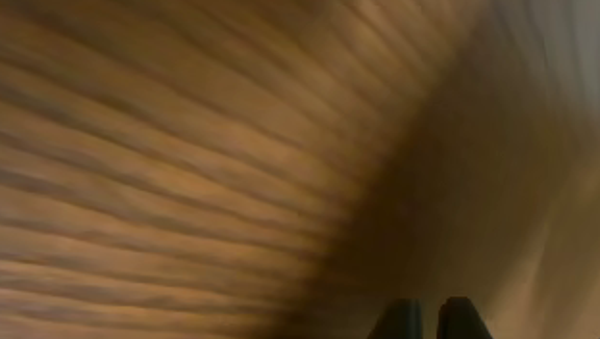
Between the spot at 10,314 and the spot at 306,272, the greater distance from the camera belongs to the spot at 306,272.
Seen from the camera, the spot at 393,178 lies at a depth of 18.2 centimetres.
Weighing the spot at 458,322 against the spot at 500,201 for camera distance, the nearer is the spot at 458,322.
